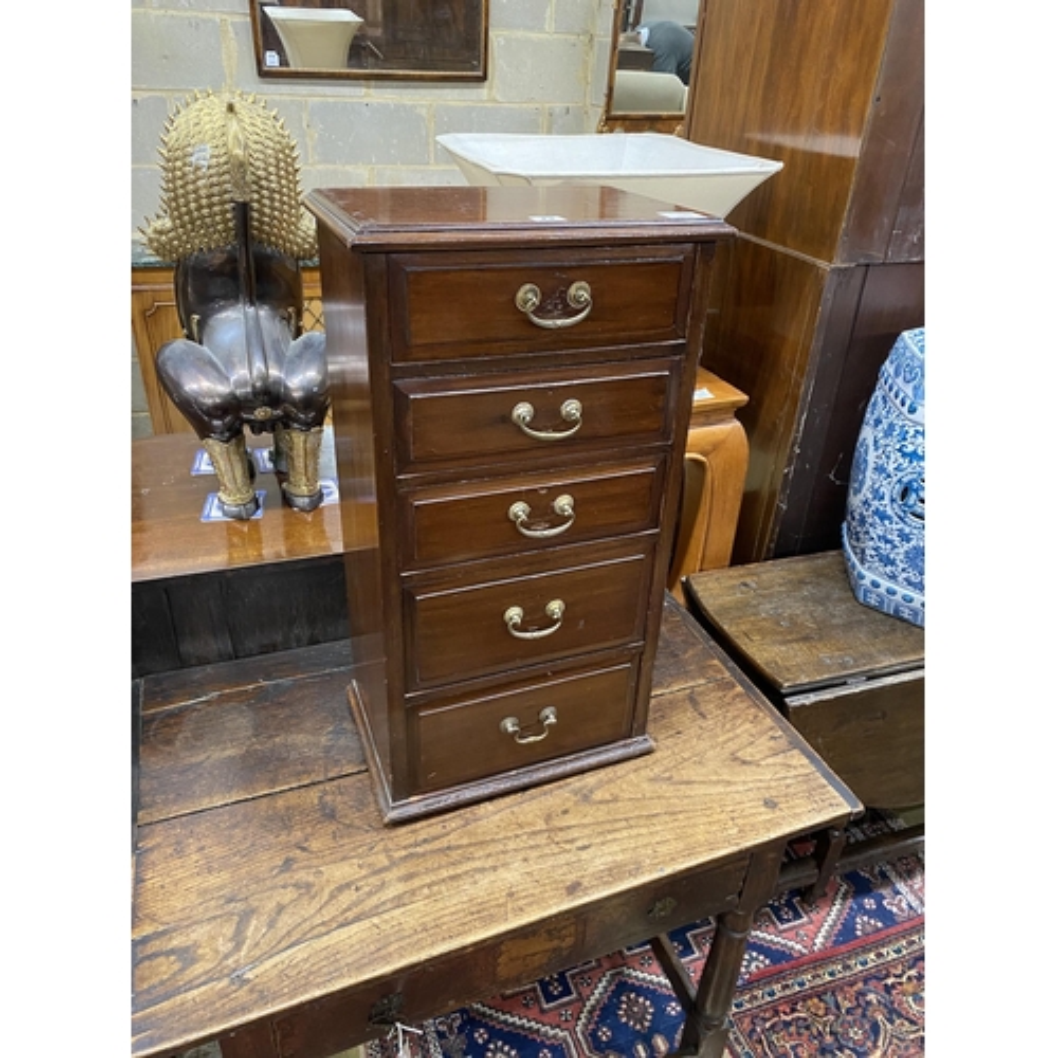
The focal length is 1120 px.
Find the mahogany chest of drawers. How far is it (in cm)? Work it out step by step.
Pixel: (504, 472)
Opposite edges: (485, 796), (523, 193)
Apparent size = sqrt((523 - 485)^2 + (796 - 193)^2) = 604 px
Actual size ≈ 74.0 cm
Distance = focal length * actual size / apparent size = 1120 * 74.0 / 604 = 137.2 cm
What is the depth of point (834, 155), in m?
2.02
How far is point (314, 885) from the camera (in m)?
1.43
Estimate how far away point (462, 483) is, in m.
1.34
